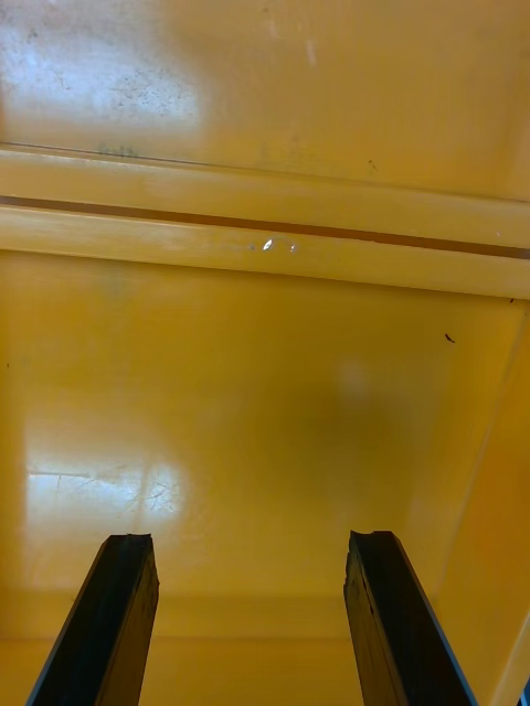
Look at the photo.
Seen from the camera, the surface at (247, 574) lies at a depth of 11.3 inches.
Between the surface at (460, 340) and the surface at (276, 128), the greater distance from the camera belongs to the surface at (460, 340).
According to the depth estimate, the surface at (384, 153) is 8.2 inches from the camera.
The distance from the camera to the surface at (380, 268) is 6.3 inches.
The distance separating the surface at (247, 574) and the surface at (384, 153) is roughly 10.5 inches.
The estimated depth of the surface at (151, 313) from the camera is 8.9 inches.
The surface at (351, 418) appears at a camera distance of 10.1 inches.
